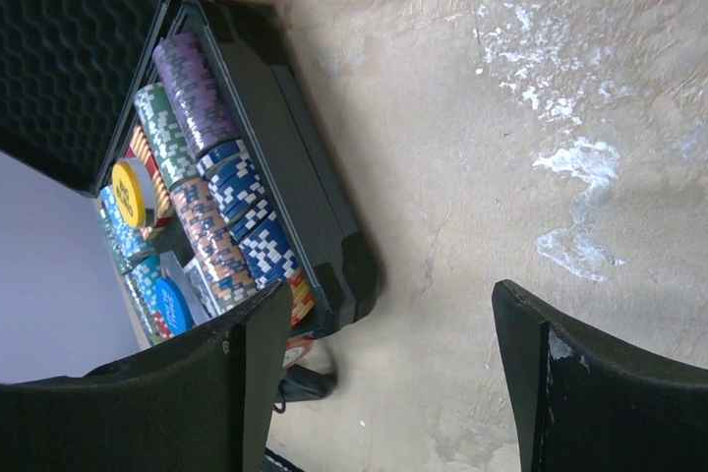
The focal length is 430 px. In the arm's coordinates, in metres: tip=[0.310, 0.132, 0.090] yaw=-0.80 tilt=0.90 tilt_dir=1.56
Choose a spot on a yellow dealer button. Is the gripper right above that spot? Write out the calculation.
Yellow dealer button: pixel (128, 194)
Spot straight below the gripper: (503, 236)
Error right in the picture ~ -0.268 m
Error up in the picture ~ -0.003 m
Picture right, in the arm's axes = (cos(yaw), sin(yaw)) = (cos(-0.80), sin(-0.80)) = (0.697, -0.717)
Picture up, in the arm's axes = (-sin(yaw), cos(yaw)) = (0.717, 0.697)
Move = error right * picture right + error up * picture up = -0.268 * (0.697, -0.717) + (-0.003) * (0.717, 0.697) = (-0.189, 0.190) m
New position = tip + move = (0.310, 0.132) + (-0.189, 0.190) = (0.121, 0.322) m
Length of the move = sqrt((-0.189)**2 + 0.190**2) = 0.268 m
Lined up (within 0.02 m)? 0.268 >= 0.02, so no
